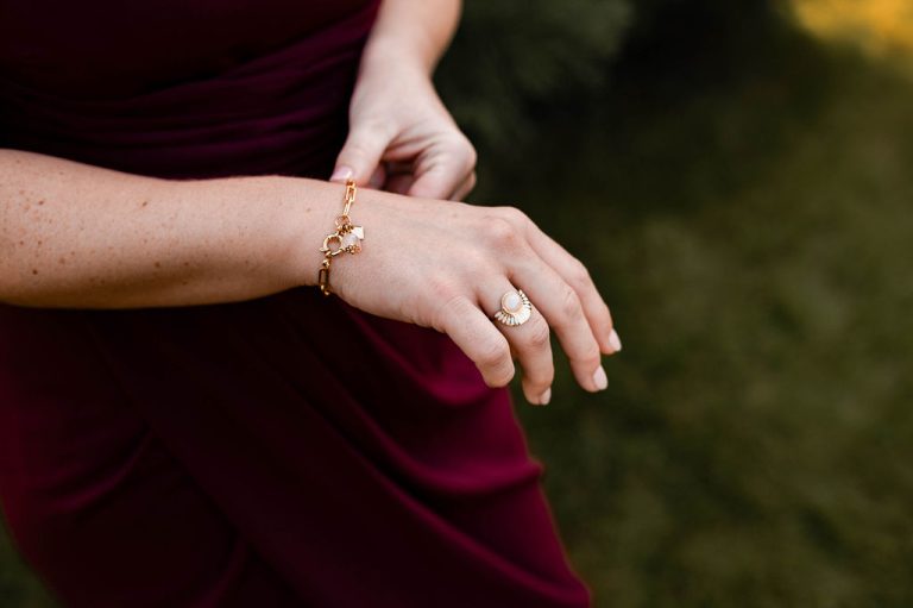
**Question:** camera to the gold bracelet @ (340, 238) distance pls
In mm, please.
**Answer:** 706 mm

